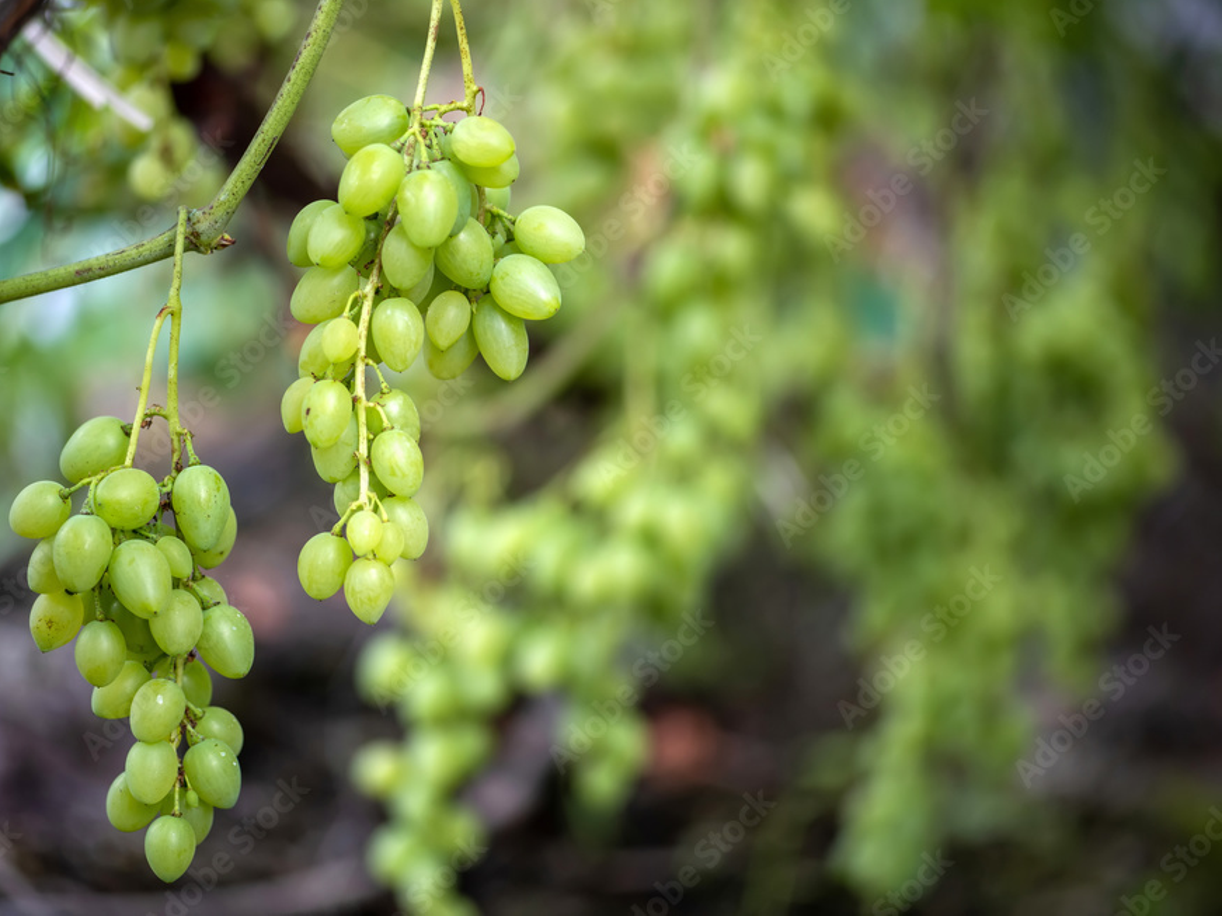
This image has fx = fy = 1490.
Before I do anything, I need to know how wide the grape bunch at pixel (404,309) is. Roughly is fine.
It measures about 8 cm.
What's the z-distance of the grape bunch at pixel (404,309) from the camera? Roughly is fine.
Estimated at 48 cm.
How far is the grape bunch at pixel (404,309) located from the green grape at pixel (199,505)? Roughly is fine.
They're about 9 cm apart.
